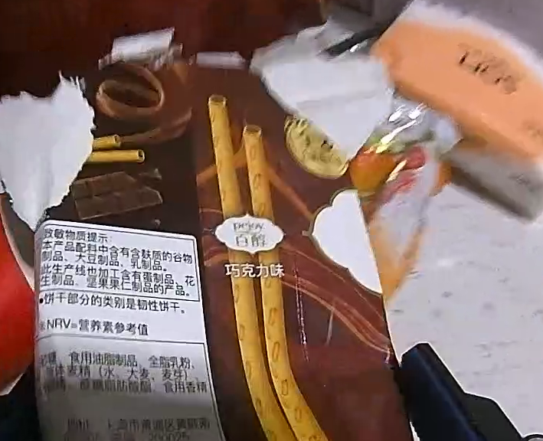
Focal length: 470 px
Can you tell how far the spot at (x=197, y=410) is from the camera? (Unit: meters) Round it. Roughly 0.08 meters.
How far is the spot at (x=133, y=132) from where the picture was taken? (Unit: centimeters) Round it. That's 11 centimeters.
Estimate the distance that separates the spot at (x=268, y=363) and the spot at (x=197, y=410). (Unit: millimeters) ~18 millimeters
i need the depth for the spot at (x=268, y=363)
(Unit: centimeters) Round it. The depth is 9 centimeters.
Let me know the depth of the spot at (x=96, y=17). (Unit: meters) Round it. Its depth is about 0.15 meters.
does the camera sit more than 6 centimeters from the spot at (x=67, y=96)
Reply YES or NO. YES.
